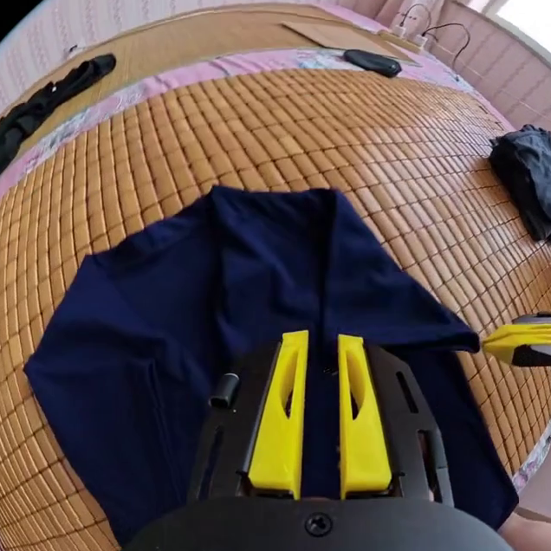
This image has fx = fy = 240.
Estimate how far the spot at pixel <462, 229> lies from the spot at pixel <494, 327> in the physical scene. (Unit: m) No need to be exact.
Just about 0.18 metres.
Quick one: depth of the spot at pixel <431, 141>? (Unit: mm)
About 436 millimetres from the camera.
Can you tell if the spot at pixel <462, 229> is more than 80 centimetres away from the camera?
No
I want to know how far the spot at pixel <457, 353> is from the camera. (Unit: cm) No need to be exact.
It's 25 centimetres away.
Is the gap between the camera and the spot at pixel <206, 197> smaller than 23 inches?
Yes
